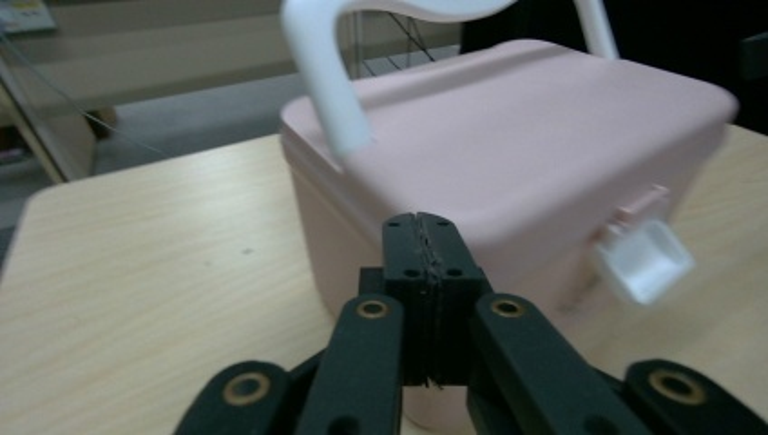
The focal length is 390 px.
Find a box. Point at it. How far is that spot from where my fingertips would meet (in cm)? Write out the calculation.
Where the fingertips would meet: pixel (417, 244), depth ≈ 11.4 cm
Box: pixel (535, 135), depth ≈ 17.8 cm
Ahead = object depth − fingertip depth = 17.8 − 11.4 = 6.4 cm
Right of the fingertips ≈ 5.9 cm
Down from the fingertips ≈ -4.5 cm
Straight-line distance = √(ahead² + right² + down²) = √(6.4² + 5.9² + (-4.5)²) = 9.8 cm
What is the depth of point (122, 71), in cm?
131.5
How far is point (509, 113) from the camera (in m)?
0.195
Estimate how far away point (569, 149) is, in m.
0.168
